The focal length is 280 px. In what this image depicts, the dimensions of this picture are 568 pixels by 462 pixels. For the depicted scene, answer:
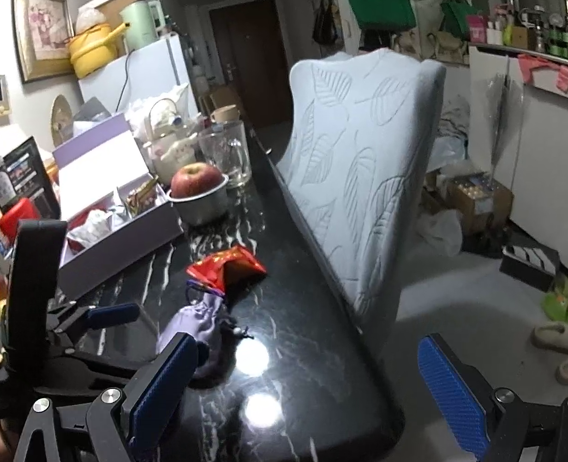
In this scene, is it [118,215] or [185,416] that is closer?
[185,416]

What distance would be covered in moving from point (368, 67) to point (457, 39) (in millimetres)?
2100

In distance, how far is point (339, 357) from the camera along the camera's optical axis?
8.05 inches

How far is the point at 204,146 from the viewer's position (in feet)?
1.52

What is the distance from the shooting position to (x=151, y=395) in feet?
0.23

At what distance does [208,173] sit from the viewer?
38.8 centimetres

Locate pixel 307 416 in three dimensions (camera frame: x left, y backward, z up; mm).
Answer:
(-15, -169, -129)

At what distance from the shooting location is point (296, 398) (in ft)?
0.60

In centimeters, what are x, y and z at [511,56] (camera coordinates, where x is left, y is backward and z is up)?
(-106.6, -85.1, 89.5)

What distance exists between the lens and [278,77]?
3.59m

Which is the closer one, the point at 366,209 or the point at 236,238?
the point at 236,238

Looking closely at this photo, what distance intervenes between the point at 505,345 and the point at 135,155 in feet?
4.40

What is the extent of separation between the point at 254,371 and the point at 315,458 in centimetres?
8.8

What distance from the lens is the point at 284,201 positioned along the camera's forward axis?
430 millimetres

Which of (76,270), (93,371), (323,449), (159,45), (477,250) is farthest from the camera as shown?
(477,250)

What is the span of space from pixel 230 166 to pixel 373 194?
0.798 feet

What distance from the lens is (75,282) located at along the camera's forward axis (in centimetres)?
33.5

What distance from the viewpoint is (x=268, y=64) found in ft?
11.37

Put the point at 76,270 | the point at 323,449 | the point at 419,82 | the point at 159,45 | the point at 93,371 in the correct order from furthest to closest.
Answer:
1. the point at 159,45
2. the point at 76,270
3. the point at 419,82
4. the point at 323,449
5. the point at 93,371

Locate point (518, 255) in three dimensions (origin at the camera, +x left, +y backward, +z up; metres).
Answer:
(-1.032, -0.939, -0.086)

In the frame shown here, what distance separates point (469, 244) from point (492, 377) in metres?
0.74

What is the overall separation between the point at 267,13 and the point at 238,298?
4.11 metres

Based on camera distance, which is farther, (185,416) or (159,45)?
(159,45)
